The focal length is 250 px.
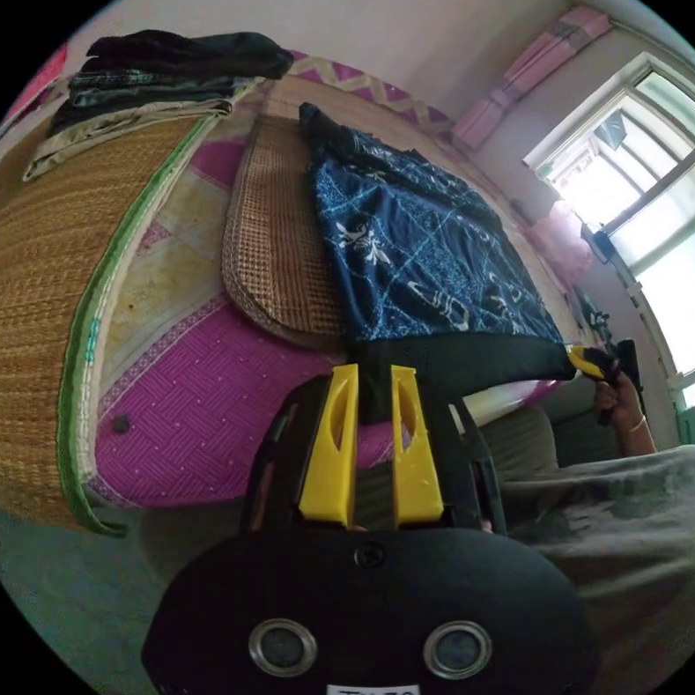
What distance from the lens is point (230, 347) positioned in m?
0.22

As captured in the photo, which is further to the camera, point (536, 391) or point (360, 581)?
point (536, 391)

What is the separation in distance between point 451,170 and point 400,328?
1.18 metres

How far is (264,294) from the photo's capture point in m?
0.24

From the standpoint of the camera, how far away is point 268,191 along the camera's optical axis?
32.2cm

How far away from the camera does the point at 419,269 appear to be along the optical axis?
37.1 centimetres

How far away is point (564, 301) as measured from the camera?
0.77 metres

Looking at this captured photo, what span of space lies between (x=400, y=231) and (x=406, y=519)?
1.440 ft

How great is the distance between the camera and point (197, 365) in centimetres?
19.9

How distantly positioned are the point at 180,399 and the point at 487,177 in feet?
8.06

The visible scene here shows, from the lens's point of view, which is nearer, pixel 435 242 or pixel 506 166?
pixel 435 242

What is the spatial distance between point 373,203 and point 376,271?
0.18 meters

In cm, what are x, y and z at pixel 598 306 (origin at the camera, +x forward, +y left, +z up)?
(104.8, -157.7, 30.4)

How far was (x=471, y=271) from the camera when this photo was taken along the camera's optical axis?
0.45 m

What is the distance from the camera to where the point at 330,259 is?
0.29 metres

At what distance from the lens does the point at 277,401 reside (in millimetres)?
215

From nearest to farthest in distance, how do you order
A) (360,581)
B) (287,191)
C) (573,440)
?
(360,581) < (287,191) < (573,440)

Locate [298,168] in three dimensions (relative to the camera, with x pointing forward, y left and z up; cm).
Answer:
(39.1, 9.9, 32.7)

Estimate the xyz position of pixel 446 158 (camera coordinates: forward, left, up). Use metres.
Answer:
(1.121, -0.522, 1.096)

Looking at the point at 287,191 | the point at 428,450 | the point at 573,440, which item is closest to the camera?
the point at 428,450

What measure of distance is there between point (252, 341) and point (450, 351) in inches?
9.28

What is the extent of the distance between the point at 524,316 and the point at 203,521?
2.093ft

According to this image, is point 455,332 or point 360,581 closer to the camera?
point 360,581
